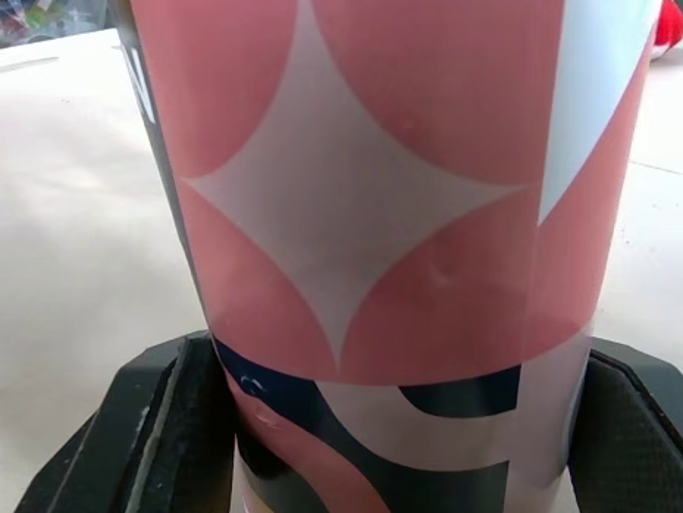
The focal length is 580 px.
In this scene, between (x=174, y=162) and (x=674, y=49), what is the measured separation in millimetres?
468

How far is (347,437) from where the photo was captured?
0.066 m

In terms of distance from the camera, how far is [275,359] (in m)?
0.065

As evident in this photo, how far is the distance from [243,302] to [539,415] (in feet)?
0.126

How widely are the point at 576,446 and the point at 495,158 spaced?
0.169 ft

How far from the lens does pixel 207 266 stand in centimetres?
6.6

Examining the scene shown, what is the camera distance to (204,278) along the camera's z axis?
0.068m

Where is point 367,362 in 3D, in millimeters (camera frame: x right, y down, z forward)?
(3, 11, 61)

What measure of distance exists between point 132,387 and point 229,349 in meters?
0.013

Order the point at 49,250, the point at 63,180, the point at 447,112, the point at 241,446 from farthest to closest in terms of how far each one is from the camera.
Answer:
the point at 63,180 > the point at 49,250 > the point at 241,446 > the point at 447,112

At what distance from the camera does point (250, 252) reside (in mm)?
61

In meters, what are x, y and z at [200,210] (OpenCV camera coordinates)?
(-0.015, -0.005, 0.063)

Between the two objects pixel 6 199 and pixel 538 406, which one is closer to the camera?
pixel 538 406

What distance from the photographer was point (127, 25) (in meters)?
0.062

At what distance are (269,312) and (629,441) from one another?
0.155 feet

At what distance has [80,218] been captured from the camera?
241 millimetres

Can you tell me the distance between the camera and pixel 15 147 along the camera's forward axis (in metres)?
0.330

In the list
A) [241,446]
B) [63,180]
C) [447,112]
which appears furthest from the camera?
[63,180]

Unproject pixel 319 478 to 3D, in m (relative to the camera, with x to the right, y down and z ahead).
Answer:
(-0.003, 0.028, 0.070)

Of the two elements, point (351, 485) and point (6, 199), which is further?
point (6, 199)

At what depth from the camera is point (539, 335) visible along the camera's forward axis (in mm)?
63

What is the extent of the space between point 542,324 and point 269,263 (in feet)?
0.100

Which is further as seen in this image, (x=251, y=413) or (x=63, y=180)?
(x=63, y=180)
